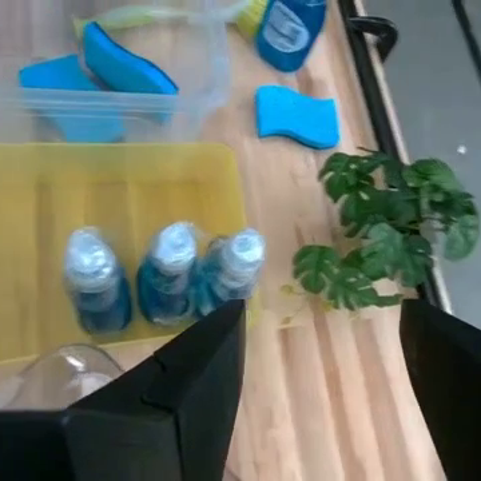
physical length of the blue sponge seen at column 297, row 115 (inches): 4.2
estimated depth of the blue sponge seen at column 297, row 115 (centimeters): 53.7
